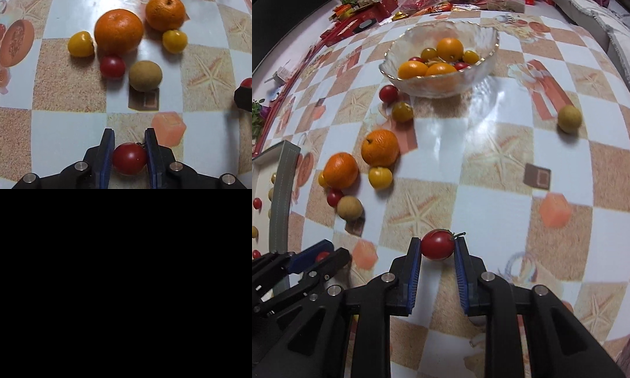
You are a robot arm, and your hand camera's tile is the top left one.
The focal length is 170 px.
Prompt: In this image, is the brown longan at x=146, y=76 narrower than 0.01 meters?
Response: no

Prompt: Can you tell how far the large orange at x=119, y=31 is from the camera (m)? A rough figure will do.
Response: Estimated at 0.12 meters.

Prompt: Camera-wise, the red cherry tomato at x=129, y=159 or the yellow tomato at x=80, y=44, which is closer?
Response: The red cherry tomato, by the look of it.

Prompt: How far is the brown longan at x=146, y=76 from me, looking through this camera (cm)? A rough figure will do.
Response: It's about 12 centimeters away.

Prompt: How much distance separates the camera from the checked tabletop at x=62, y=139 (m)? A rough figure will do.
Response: The camera is 0.12 meters from the checked tabletop at x=62, y=139.

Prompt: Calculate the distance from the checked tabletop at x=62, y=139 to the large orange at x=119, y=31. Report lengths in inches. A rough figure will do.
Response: Close to 4 inches.

